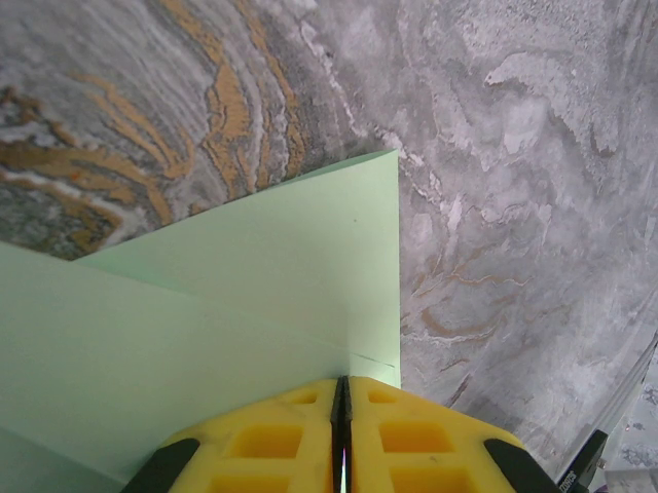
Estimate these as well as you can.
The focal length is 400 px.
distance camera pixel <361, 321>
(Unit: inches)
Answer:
3.5 inches.
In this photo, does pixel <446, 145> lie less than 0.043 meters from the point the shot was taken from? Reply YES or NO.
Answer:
NO.
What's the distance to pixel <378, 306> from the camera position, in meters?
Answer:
0.093 meters.
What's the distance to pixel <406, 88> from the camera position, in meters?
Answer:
0.079 meters.
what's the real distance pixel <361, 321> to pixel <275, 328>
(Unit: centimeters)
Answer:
2.3 centimeters.
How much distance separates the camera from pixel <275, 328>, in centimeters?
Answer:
7.4 centimeters.
